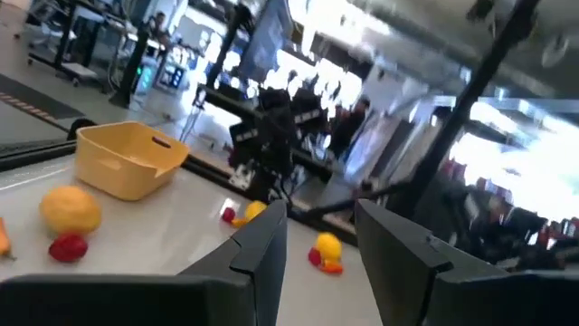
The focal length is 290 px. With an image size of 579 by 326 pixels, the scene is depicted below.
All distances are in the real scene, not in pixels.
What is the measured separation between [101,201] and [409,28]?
429.5 centimetres

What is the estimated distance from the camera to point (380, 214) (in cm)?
9.0

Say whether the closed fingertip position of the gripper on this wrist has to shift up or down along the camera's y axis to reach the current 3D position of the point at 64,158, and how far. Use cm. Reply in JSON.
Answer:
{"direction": "up", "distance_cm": 3.2}

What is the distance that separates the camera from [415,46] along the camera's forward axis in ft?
12.793

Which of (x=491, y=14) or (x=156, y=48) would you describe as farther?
(x=156, y=48)

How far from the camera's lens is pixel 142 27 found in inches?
158.23

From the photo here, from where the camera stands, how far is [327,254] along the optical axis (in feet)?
2.016

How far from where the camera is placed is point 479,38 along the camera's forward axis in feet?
12.237

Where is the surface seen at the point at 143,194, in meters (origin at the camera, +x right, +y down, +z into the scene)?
(-0.264, 0.050, 0.518)

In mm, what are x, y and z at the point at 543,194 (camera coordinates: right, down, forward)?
(2954, 331, 3407)

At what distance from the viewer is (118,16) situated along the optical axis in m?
3.908

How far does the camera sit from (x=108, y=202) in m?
0.478

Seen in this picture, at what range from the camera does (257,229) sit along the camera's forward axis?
3.11 inches

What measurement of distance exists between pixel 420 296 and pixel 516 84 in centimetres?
449.8

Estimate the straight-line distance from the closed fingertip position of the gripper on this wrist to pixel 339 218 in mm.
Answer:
785

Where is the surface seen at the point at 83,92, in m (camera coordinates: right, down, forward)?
(-2.646, -0.930, 3.691)

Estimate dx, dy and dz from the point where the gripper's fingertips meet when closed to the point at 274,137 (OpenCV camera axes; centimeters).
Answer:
(-4.3, -7.4, 45.3)

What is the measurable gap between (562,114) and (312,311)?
442.6 centimetres

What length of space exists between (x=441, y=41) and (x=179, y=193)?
4238mm

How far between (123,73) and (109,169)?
14.640 ft

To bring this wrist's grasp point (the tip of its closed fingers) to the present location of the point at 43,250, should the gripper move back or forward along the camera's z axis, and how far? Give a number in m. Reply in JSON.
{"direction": "forward", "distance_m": 0.231}

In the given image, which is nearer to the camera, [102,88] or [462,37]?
[462,37]

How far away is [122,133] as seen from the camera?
0.612m

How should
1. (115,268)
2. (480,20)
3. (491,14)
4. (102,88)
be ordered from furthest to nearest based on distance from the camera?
(102,88), (480,20), (491,14), (115,268)

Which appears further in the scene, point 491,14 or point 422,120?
point 422,120

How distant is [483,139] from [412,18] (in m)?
1.795

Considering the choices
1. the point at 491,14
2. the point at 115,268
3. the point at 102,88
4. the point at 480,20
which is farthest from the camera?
the point at 102,88
